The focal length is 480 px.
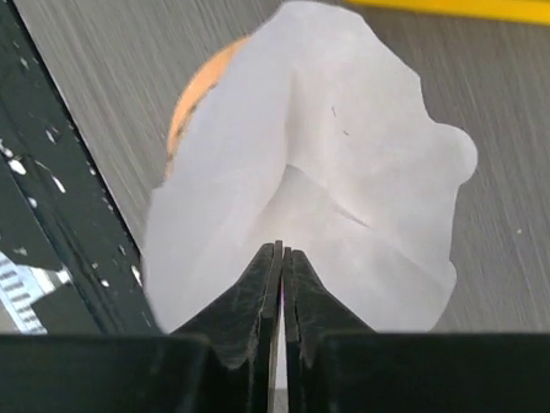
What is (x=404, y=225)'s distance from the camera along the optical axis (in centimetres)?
14.9

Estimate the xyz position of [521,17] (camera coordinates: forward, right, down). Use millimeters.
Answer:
(269, 142, -109)

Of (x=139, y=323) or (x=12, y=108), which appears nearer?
(x=12, y=108)

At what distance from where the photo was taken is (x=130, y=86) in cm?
35.4

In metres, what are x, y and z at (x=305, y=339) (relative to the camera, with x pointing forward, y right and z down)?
(0.077, 0.005, 0.021)

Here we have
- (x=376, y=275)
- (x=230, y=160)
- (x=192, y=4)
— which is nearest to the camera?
(x=230, y=160)

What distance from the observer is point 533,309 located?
395mm

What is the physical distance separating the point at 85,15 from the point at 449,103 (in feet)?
0.883

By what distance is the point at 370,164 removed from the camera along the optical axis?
0.143 meters

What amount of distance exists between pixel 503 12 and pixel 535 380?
29.0 centimetres

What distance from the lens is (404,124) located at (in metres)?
0.134

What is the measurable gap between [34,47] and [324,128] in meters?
0.295

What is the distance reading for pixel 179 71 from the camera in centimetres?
34.8

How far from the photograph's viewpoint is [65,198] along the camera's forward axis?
38.2cm

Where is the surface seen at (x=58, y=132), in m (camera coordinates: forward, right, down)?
(0.366, -0.164, -0.056)

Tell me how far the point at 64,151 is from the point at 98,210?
0.052 m

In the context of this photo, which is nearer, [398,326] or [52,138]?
[398,326]

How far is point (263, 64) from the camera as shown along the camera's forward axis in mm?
128

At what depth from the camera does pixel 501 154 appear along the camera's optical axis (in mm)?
356

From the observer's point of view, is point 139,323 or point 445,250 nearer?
point 445,250

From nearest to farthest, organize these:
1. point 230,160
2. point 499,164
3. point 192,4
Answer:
point 230,160, point 192,4, point 499,164

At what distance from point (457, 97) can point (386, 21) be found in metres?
0.076

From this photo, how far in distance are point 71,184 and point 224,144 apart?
28.4 cm
